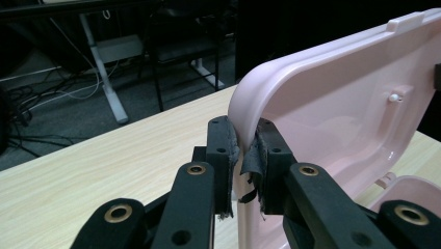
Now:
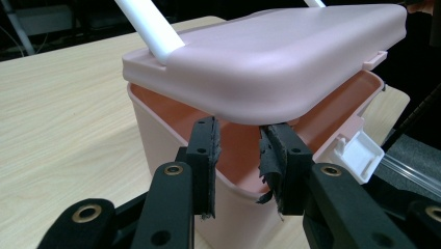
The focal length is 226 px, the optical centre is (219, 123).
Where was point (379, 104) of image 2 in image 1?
out of view
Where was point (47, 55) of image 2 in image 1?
[133, 128]
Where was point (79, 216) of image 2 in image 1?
on the gripper
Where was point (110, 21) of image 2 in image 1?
[176, 53]
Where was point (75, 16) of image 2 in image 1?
[145, 49]
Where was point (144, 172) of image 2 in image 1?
out of view
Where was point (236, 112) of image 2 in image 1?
moved
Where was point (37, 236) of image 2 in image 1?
out of view
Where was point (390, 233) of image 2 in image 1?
on the gripper
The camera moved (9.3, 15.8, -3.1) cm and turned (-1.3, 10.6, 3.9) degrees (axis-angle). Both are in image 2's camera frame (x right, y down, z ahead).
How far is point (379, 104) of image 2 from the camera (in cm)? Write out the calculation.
Match in image 1: out of view, so can't triangulate
Depth ≈ 43.2 cm
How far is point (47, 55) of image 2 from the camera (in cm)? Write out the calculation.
Match in image 1: (133, 128)
Lens distortion: small
Corrected for the turn = (133, 128) rotated by (1.3, -10.6, -3.9) degrees = (81, 131)
Disparity in y = 131 − 55 = 76 px
Pixels from centre = 131 − 123 = 8 px
Depth = (focal length × move down − pixels from centre × move ahead) / disparity = (226 × 15.8 − 8 × (-3.1)) / 76 = (3570.8 − (-24.8)) / 76 = 3595.6 / 76 = 47.3 cm
